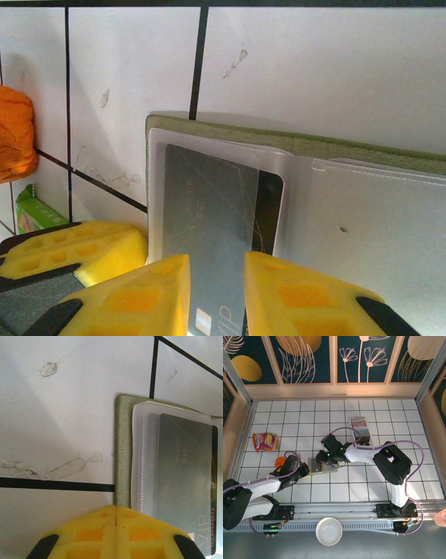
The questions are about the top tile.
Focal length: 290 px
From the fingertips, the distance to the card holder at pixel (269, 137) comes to 4.7 centimetres.
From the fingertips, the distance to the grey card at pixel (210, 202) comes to 2.7 centimetres.
